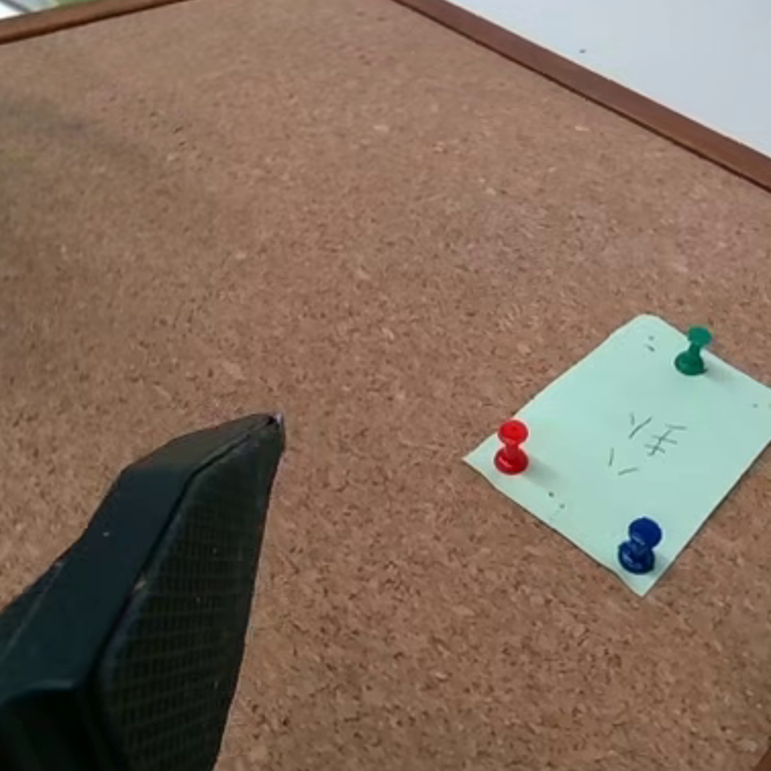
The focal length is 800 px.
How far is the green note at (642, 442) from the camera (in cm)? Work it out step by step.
Physical size ≈ 5.0 cm
Edges: (562, 376), (719, 505)
Apparent size = sqrt((719 - 562)^2 + (505 - 376)^2) = 203 px
Distance from the camera = focal length * physical size / apparent size = 800 * 5.0 / 203 = 19.7 cm
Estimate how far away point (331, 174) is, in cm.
26.7
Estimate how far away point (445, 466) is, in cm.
18.5
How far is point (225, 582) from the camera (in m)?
0.083
